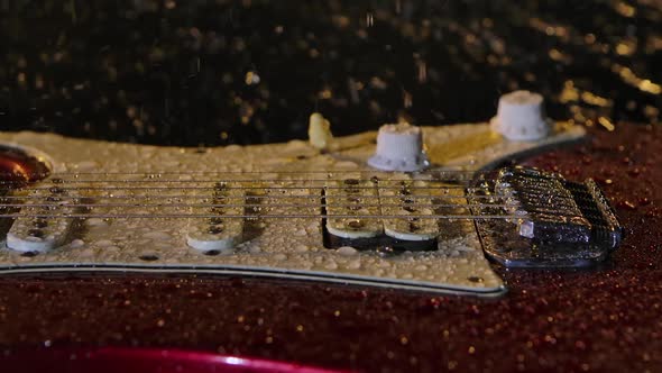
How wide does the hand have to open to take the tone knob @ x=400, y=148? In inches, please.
0.8 inches

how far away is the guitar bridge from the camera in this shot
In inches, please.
Looks like 19.4 inches.

